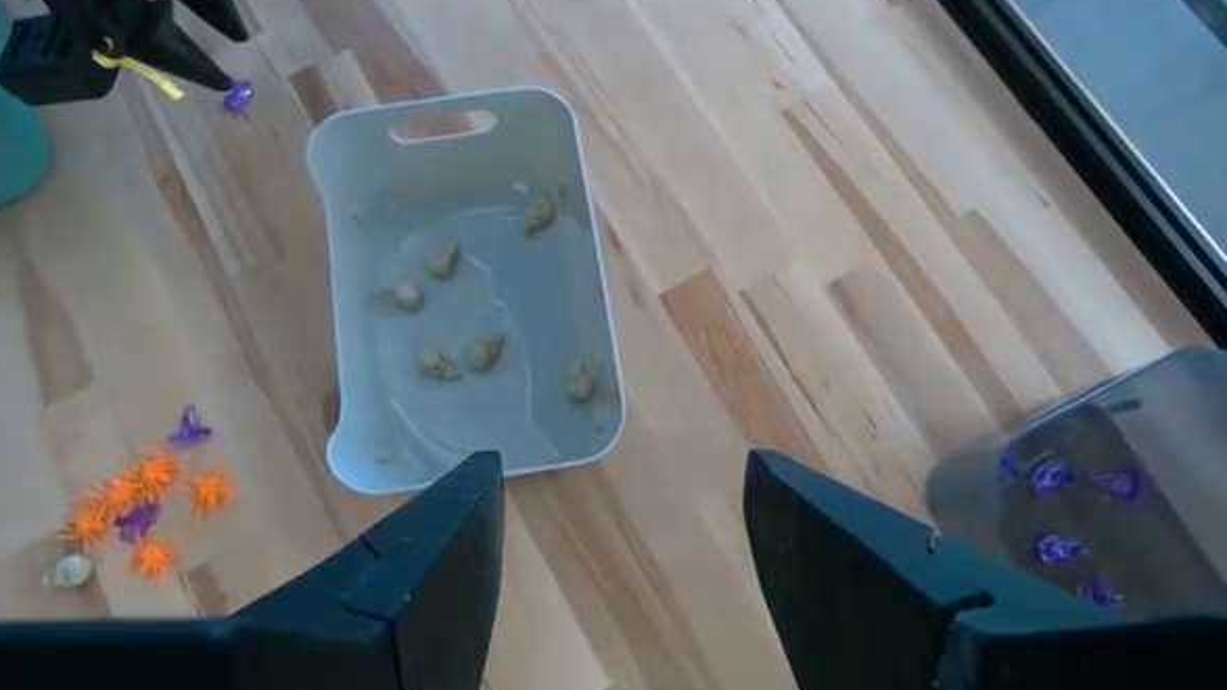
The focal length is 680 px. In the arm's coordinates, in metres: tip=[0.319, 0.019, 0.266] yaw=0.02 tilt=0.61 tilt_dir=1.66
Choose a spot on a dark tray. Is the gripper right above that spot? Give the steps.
Dark tray: at (1087, 488)
Going straight down, the gripper lands at: (612, 519)
Offset right in the picture ≈ 0.268 m
Offset up in the picture ≈ 0.018 m
Picture right, in the arm's axes = (cos(yaw), sin(yaw)) = (cos(0.02), sin(0.02)) = (1.000, 0.020)
Picture up, in the arm's axes = (-sin(yaw), cos(yaw)) = (-0.020, 1.000)
Move = offset right · picture right + offset up · picture up = 0.268 · (1.000, 0.020) + 0.018 · (-0.020, 1.000) = (0.268, 0.023) m
Goal = tip + move = (0.319, 0.019) + (0.268, 0.023) = (0.587, 0.042) m
Length of the move = √(0.268² + 0.023²) = 0.269 m
Lined up (within 0.02 m)? 0.269 ≥ 0.02, so no
